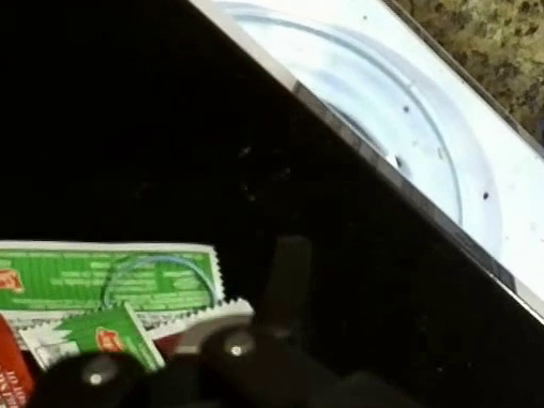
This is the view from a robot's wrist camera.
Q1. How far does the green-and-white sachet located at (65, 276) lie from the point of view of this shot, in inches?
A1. 10.6 inches

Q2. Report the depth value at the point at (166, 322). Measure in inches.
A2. 10.7 inches

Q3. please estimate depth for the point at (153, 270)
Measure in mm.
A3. 262 millimetres

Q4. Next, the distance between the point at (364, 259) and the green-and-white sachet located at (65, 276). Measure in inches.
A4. 3.9 inches

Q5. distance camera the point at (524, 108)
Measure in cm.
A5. 50.4 centimetres

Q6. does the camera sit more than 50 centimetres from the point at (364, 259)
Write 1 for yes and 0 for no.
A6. 0

